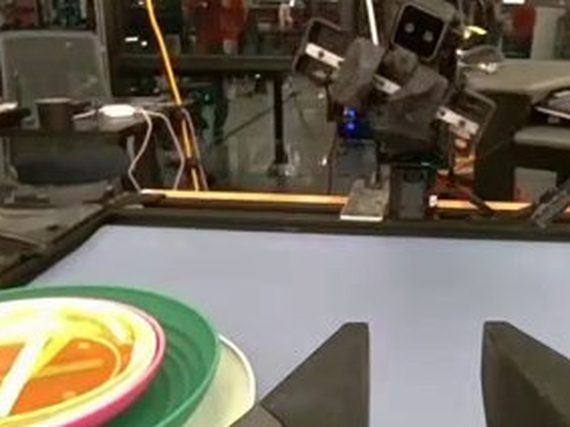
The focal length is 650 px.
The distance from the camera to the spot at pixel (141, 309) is 49.7 centimeters.
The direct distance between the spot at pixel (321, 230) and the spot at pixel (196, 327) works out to 32.7 centimeters.
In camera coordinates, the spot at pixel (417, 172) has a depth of 74.5 centimeters.
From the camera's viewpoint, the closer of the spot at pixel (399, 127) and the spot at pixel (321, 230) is the spot at pixel (399, 127).
